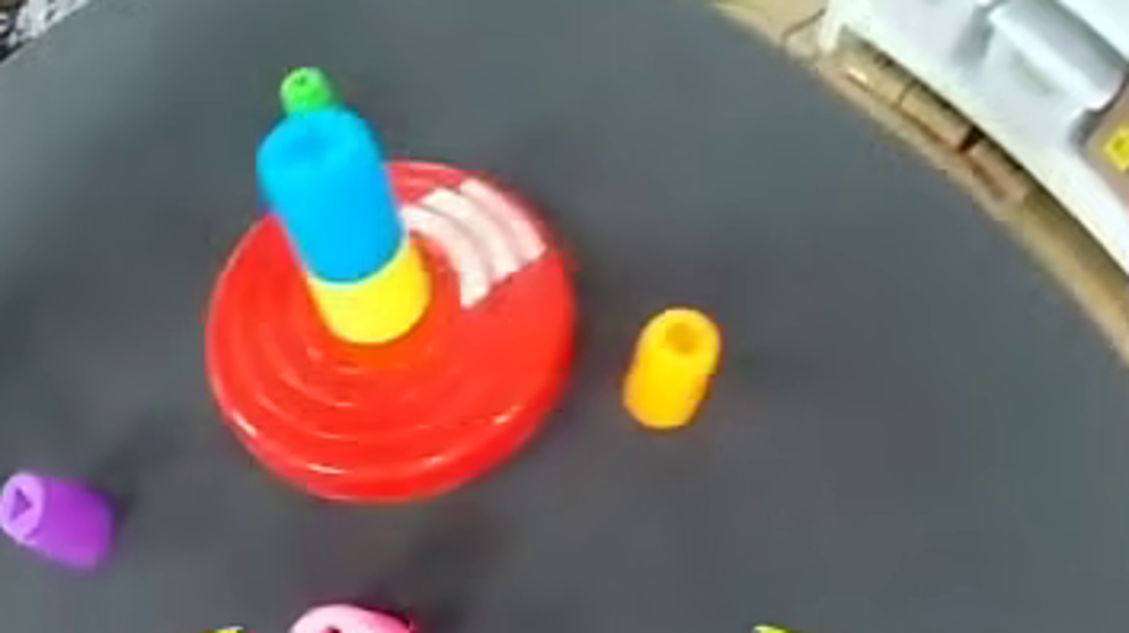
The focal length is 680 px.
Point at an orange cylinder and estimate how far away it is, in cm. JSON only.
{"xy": [673, 369], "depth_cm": 24.9}
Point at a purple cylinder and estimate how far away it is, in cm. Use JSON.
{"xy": [55, 519], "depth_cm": 23.8}
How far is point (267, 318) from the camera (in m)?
0.292
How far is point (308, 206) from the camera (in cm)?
20.6
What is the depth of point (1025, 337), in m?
0.302
